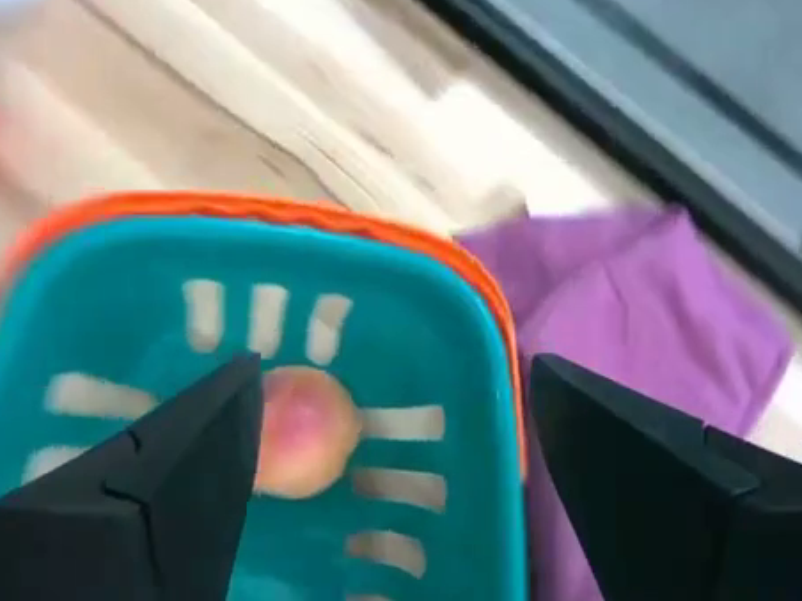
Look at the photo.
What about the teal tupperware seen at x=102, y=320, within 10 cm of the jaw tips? No
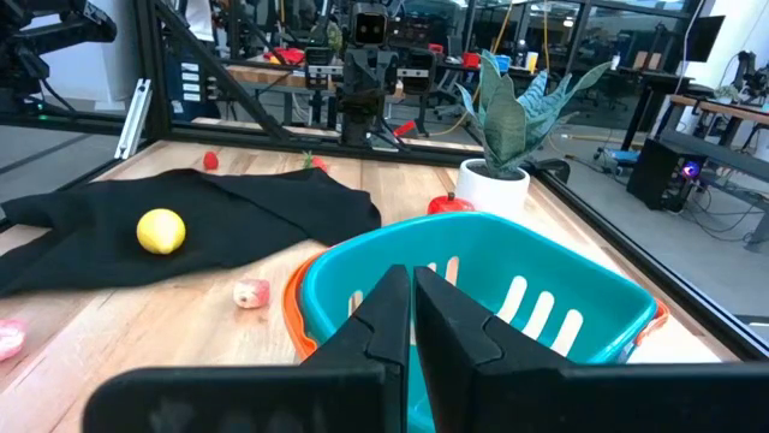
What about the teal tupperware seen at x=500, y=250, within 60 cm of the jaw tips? Yes
